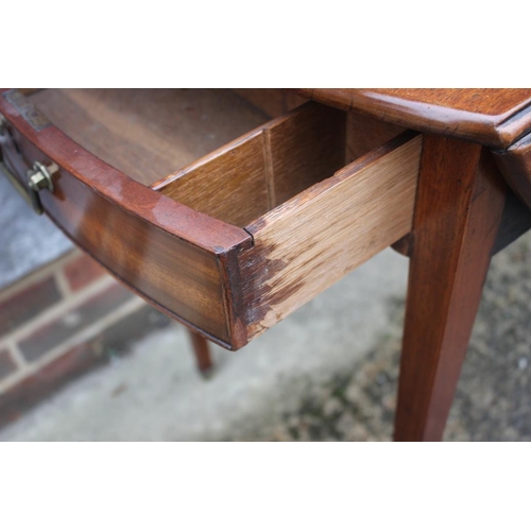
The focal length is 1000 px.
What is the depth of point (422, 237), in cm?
94.9
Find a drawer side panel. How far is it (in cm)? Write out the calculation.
Pixel: (329, 232)
Endpoints: (244, 304), (421, 149)
Apparent span = √((421 - 244)² + (304 - 149)²) = 235 px
True span ≈ 20.0 cm
Distance = focal length · true span / apparent span = 1000 · 20.0 / 235 = 85.1 cm
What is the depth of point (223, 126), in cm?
102.1
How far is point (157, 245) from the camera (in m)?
0.822
